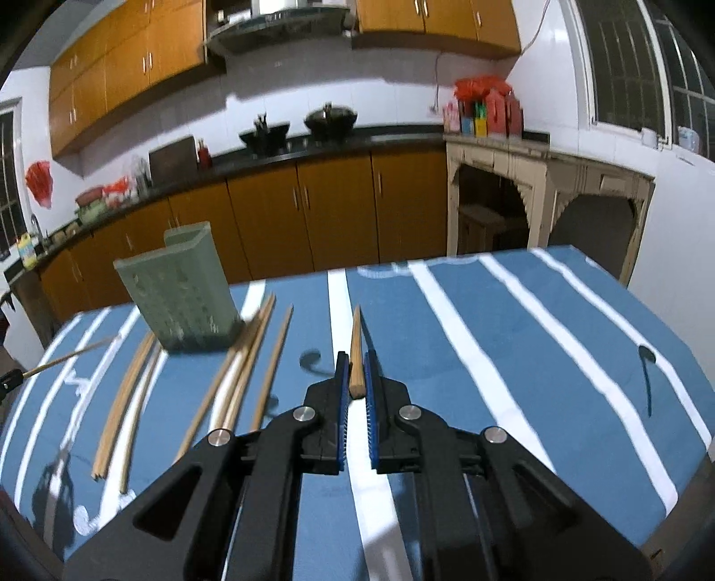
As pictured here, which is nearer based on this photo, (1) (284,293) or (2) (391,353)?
(2) (391,353)

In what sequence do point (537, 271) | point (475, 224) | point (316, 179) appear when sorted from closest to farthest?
point (537, 271) → point (475, 224) → point (316, 179)

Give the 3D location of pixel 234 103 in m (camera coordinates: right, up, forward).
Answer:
(-0.859, 1.308, 1.465)

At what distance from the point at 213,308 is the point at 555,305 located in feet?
1.489

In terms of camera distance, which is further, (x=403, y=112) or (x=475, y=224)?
(x=403, y=112)

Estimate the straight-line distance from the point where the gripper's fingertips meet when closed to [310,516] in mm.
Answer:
139

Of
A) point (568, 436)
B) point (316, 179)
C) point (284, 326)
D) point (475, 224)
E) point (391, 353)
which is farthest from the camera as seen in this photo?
point (316, 179)

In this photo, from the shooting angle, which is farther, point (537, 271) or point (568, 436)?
point (537, 271)

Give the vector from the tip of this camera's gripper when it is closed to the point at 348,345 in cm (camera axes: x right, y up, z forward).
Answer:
(-1.1, -2.6, 18.3)

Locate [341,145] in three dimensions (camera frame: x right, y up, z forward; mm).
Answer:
(-81, 760, 1305)

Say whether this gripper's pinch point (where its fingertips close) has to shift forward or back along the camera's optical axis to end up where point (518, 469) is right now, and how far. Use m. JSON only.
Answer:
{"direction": "back", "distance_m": 0.084}

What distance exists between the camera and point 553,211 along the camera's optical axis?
663 millimetres

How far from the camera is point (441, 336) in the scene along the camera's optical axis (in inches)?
12.17

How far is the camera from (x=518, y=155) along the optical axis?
69.7 cm

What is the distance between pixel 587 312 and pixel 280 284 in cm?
48.7

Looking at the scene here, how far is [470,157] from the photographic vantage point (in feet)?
3.373

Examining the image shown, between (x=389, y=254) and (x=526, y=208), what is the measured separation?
0.947m

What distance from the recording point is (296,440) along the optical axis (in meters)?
0.062

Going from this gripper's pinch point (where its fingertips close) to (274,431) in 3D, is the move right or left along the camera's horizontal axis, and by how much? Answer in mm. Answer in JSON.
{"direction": "left", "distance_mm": 23}

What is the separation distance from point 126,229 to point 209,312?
165.8 cm

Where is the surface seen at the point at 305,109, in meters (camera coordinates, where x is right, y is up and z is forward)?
(-0.353, 1.238, 1.573)

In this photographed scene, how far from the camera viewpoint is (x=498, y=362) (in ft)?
0.858

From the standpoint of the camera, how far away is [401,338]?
312 mm

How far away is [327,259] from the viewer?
5.204ft

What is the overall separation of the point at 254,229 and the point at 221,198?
0.851ft

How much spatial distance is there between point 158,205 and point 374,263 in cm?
135.3

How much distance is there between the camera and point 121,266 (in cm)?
23.6
